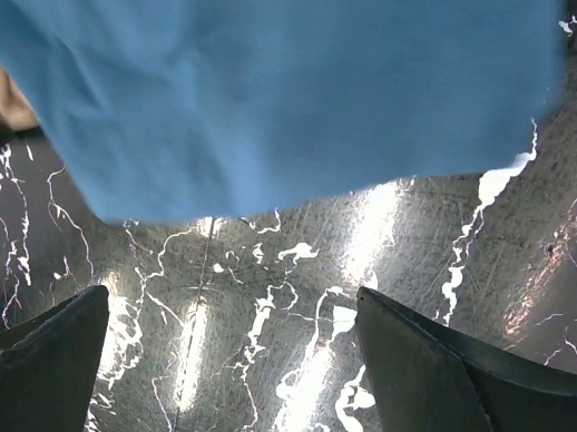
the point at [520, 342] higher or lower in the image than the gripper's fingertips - Lower.
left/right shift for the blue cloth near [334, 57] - 2 inches right.
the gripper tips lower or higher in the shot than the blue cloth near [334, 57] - Lower.
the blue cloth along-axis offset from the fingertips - 4 inches.
